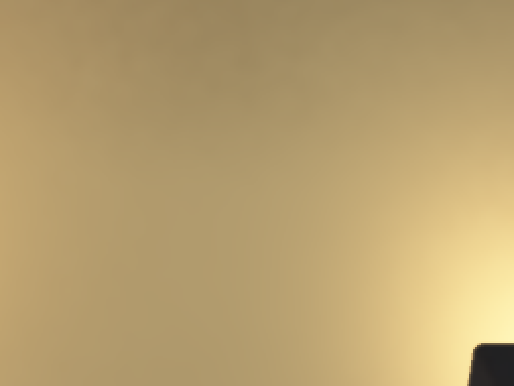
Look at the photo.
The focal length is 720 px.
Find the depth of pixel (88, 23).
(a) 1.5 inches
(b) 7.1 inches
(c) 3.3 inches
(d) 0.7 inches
(b)
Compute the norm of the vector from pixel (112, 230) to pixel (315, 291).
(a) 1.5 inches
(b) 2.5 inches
(b)
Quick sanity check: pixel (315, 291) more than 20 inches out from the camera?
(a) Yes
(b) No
(b)
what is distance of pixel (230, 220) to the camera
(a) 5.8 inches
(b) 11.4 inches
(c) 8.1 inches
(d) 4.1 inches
(c)
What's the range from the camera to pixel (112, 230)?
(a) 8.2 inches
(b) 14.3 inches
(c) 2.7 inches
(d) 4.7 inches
(a)
